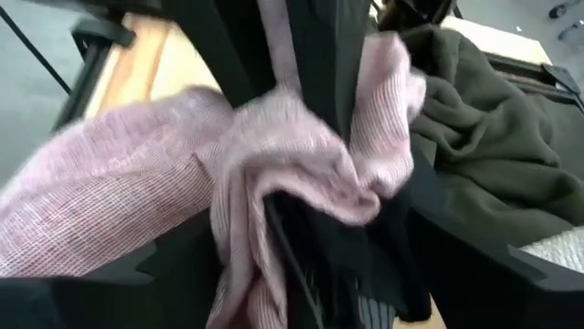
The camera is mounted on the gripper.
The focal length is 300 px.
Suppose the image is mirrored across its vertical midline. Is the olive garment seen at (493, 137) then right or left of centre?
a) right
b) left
b) left
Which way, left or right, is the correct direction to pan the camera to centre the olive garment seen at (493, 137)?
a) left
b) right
b) right
